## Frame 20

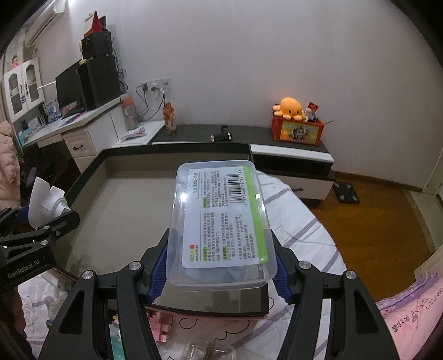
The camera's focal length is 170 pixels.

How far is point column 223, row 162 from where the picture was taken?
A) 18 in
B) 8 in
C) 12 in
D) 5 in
D) 5 in

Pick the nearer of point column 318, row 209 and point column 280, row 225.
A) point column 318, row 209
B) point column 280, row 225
B) point column 280, row 225

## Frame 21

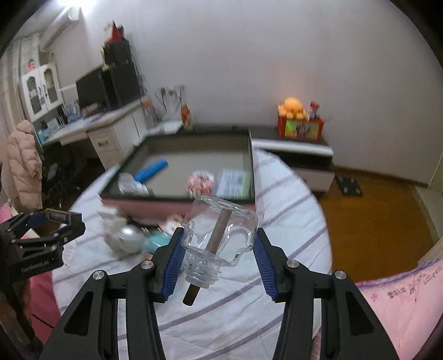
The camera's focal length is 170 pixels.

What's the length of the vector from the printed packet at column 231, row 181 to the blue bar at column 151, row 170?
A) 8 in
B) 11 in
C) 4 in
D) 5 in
A) 8 in

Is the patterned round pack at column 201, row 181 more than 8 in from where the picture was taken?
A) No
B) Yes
B) Yes

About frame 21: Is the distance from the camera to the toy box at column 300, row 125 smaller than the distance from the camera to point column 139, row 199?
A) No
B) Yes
A) No

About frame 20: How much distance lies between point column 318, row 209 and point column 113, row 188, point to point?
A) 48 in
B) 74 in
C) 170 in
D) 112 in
A) 48 in

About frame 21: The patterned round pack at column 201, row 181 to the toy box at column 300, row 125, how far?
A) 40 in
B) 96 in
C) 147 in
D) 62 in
A) 40 in

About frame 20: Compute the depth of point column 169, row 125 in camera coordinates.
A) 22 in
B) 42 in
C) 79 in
B) 42 in

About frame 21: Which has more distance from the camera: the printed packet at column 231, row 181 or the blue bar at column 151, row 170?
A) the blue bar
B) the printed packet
A) the blue bar

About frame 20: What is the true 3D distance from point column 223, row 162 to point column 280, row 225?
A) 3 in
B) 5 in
B) 5 in

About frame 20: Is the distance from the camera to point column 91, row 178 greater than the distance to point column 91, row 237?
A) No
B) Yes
B) Yes

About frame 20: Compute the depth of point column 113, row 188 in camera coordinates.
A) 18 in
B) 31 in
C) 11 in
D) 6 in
C) 11 in

